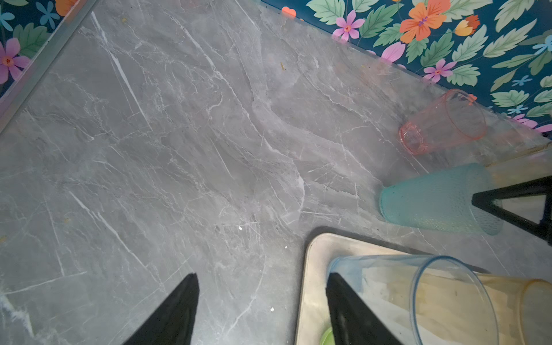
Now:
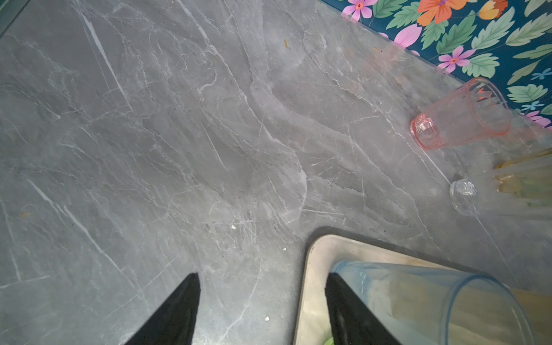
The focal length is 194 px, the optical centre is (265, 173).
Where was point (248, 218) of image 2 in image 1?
[253, 220]
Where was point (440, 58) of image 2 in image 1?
[425, 70]
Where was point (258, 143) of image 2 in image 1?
[260, 154]
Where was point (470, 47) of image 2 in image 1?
[451, 60]
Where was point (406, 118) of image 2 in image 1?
[395, 126]
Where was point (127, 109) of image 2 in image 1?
[148, 129]
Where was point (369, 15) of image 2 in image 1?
[357, 36]
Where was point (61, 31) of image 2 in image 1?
[93, 67]
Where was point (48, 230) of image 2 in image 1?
[85, 233]
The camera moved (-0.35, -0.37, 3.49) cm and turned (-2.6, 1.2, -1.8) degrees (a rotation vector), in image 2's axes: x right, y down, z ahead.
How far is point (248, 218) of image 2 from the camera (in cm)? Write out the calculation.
Match in image 1: (253, 220)
Lens distortion: small
With the camera's turn undone = (253, 220) rotated by (2.6, -1.2, 1.8) degrees = (248, 210)
Shift in y = 210 - 218 = -8 px, too small to triangulate
Depth by eye ≈ 24.2 cm
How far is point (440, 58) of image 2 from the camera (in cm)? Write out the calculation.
Match in image 1: (425, 70)
Lens distortion: small, but non-square pixels can throw off triangulation
Depth by eye ≈ 43.0 cm
